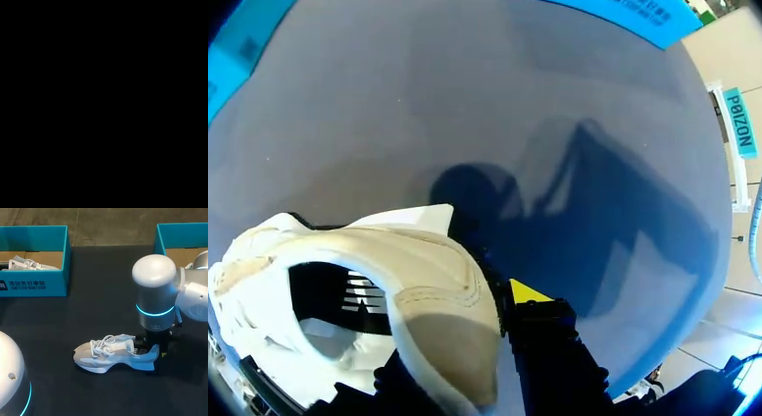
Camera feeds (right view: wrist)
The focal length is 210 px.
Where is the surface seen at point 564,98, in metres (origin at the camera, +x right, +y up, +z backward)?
(0.074, 0.103, -0.164)

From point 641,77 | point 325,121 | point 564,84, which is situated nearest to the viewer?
point 325,121

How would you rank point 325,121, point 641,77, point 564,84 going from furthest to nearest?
1. point 641,77
2. point 564,84
3. point 325,121

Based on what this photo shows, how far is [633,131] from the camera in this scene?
178mm

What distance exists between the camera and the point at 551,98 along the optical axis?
0.16 meters

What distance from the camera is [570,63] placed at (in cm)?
16.6

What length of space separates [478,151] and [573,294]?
150 mm

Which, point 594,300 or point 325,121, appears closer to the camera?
point 325,121

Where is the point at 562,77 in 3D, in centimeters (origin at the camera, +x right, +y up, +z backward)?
(7.6, 13.0, -16.4)

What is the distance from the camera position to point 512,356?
157 mm

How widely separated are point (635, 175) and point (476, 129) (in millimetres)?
174

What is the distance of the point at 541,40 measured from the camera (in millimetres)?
162

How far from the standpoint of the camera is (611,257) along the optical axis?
172 millimetres

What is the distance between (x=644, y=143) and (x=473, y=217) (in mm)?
213

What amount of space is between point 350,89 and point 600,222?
0.26 m

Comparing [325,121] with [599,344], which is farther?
[599,344]

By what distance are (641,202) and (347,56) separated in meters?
0.35

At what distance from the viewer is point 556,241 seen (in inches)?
6.40

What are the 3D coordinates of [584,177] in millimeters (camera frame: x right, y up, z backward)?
(89, 27, -167)

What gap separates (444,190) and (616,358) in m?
0.30

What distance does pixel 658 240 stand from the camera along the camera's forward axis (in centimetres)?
18.5

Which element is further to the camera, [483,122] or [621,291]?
[621,291]

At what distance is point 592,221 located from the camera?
0.17 m
